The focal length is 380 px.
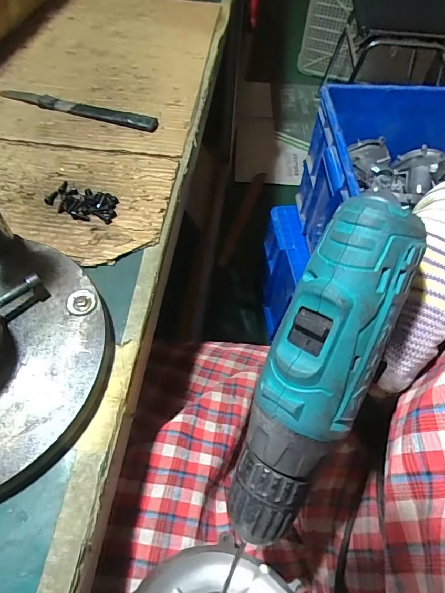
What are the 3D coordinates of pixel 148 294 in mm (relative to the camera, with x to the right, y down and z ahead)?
(-59, -1, 306)

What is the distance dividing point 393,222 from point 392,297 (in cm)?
3.3

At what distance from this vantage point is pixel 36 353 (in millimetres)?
256

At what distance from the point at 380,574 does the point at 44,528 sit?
0.662ft

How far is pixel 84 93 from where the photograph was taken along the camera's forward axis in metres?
0.462

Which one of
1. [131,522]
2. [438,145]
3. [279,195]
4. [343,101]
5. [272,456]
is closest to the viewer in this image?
[272,456]

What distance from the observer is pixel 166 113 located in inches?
17.51

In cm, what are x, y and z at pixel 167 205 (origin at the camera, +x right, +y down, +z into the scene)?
(-5.1, -8.5, 35.8)

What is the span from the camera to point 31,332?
0.263 metres

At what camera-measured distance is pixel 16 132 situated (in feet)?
1.357

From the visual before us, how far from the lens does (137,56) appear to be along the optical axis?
0.514 m

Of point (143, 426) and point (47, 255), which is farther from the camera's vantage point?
point (143, 426)

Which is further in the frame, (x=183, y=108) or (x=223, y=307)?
(x=223, y=307)

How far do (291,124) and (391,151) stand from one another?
0.995 metres

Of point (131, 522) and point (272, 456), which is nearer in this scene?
point (272, 456)

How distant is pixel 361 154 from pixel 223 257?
0.537 m

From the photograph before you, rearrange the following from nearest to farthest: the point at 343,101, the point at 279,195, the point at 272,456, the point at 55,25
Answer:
the point at 272,456, the point at 55,25, the point at 343,101, the point at 279,195

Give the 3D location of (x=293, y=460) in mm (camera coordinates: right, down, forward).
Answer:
(35, 80, 186)

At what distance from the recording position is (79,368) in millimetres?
250

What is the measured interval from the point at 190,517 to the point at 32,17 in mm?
667

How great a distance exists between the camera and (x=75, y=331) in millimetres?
264

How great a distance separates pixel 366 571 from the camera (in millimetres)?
243

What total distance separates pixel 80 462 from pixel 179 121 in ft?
1.199
